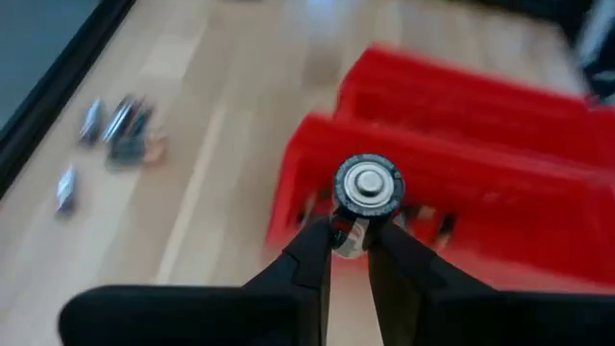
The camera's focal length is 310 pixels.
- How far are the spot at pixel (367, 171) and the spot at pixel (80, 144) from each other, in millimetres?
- about 327 millimetres
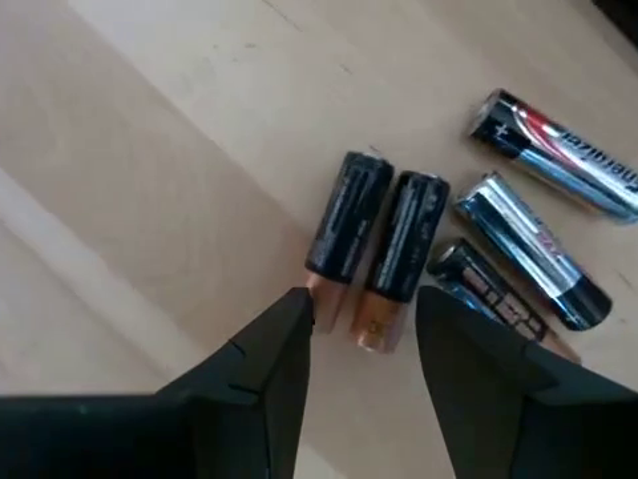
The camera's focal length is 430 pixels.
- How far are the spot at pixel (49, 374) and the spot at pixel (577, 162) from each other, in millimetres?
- about 158 millimetres
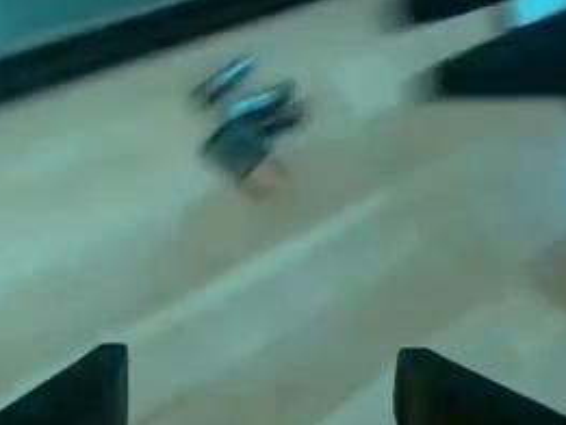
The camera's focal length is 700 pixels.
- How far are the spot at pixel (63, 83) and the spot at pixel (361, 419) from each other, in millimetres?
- about 257 millimetres
